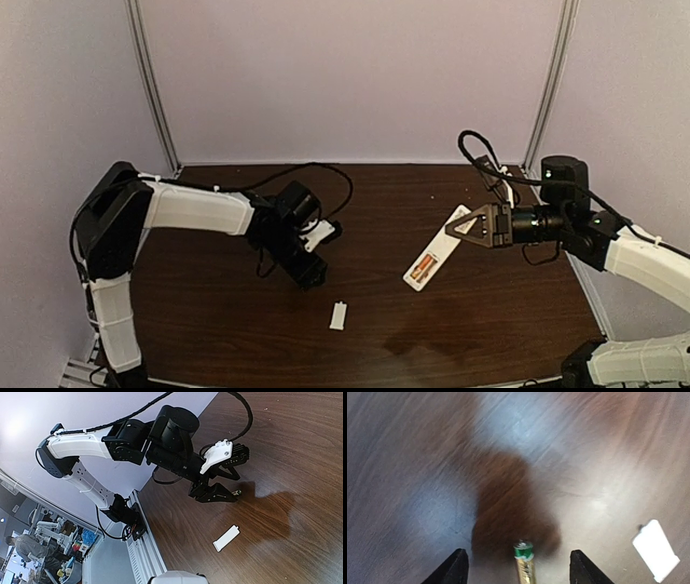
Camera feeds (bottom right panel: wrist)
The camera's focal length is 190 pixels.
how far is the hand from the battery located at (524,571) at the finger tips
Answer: Approximately 2.2 cm.
